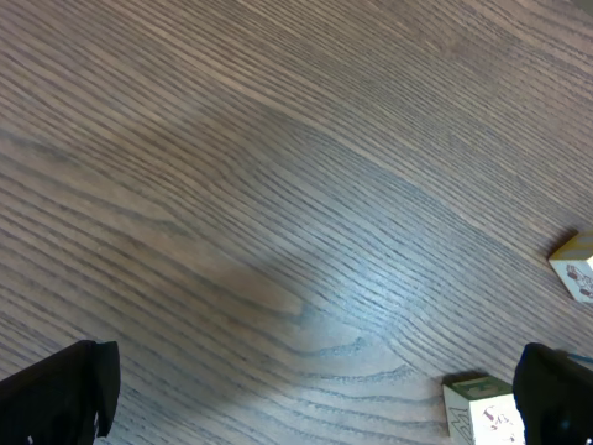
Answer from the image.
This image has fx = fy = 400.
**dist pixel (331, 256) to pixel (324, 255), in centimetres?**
0.4 centimetres.

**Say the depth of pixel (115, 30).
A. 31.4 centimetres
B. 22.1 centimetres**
B

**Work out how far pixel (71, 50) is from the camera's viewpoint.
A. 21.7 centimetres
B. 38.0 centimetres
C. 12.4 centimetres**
A

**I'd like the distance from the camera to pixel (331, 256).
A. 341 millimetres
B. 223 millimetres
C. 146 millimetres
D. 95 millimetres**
B

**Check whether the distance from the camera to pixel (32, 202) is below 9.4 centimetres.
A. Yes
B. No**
B

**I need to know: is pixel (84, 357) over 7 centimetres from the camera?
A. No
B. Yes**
B

